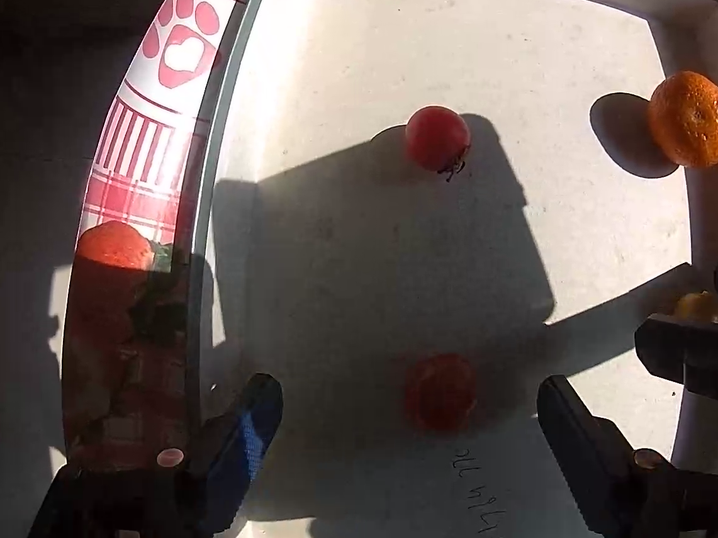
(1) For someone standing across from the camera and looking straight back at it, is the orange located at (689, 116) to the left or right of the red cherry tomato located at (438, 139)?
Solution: left
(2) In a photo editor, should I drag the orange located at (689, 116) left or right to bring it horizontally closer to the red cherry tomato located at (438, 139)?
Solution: left
